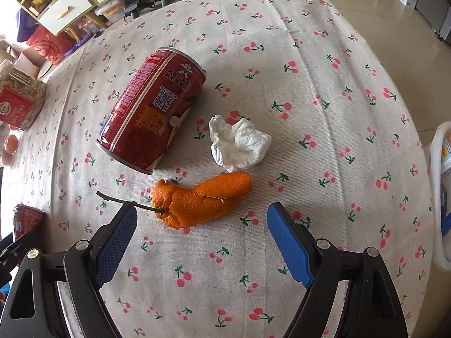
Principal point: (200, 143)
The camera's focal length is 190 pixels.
[request] camera frame is x right, y down, z forward. where is the orange peel, in centimeters?
[reply] (-0.1, 2.8, 11.7)
[request] Report x, y, z in centimeters for the tissue, relative to the camera, with axes x right, y down, z forward.
[reply] (2.3, -0.8, 12.2)
